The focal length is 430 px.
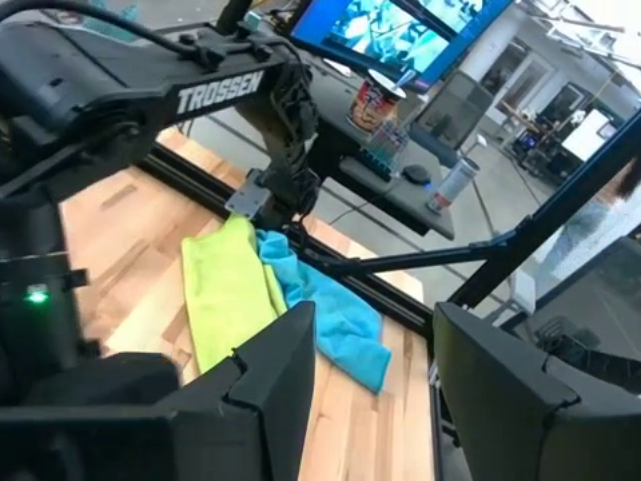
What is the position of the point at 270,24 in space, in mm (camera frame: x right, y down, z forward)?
(-126, -546, 1101)

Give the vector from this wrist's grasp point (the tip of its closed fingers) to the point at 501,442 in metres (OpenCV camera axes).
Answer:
(0.016, 0.013, -0.039)

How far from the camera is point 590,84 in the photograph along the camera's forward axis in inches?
158.57

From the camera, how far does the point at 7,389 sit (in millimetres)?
210

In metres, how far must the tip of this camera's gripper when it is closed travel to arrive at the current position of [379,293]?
0.716

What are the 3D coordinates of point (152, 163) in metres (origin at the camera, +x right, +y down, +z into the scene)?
(-0.281, -0.129, 0.737)

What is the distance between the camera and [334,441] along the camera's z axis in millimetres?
532

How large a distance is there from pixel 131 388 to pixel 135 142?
0.126m

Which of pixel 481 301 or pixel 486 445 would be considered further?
pixel 481 301

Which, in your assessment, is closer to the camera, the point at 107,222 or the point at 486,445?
the point at 486,445

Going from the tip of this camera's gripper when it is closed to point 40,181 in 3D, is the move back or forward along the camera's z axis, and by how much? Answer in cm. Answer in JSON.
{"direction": "forward", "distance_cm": 9.4}

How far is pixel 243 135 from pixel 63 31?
286.1 centimetres

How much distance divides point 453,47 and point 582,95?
3.590 meters

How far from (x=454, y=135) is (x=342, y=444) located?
10.620 ft

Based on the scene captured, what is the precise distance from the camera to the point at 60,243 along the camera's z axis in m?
0.241

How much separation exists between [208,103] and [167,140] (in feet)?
1.863

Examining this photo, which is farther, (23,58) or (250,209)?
(250,209)

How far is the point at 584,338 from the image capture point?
1.591 metres

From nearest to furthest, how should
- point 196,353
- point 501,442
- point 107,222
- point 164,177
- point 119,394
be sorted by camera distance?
point 501,442 → point 119,394 → point 196,353 → point 107,222 → point 164,177

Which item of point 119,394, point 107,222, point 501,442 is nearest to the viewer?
point 501,442

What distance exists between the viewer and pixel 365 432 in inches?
22.36

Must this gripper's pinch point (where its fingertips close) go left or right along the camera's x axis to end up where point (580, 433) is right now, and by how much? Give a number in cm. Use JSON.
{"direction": "right", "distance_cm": 1.7}

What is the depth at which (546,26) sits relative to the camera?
4.042 meters

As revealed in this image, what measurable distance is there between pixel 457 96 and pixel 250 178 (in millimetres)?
2953

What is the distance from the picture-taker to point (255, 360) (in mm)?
73

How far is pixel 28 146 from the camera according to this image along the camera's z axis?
0.198 m

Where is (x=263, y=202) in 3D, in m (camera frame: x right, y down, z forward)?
(-0.102, -0.069, 0.793)
